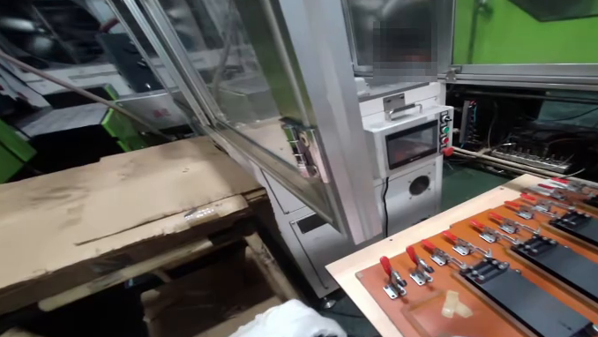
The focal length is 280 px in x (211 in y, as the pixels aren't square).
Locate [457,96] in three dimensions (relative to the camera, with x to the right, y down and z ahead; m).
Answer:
(1.078, -0.660, 1.779)

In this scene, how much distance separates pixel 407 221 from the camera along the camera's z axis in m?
1.052

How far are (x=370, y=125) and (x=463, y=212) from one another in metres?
0.420

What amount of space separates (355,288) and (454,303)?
20.1 cm

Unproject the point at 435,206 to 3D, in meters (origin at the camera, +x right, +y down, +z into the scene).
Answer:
(0.588, 0.219, 1.103)

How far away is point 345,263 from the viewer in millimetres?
636

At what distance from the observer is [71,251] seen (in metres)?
0.459

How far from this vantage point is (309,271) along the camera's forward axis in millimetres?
988

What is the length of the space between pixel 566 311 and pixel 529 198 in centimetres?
42.1

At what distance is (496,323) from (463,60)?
6.130ft

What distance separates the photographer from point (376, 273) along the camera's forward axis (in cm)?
57.0

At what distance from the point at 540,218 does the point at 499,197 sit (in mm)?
135

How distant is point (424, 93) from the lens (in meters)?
0.788

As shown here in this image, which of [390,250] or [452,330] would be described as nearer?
[452,330]

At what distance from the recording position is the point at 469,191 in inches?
67.19

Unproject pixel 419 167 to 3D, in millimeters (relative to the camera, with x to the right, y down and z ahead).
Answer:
(448, -7, 973)

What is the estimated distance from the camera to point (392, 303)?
19.64 inches

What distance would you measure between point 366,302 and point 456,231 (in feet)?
1.055

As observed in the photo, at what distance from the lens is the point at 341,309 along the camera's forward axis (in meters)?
1.083
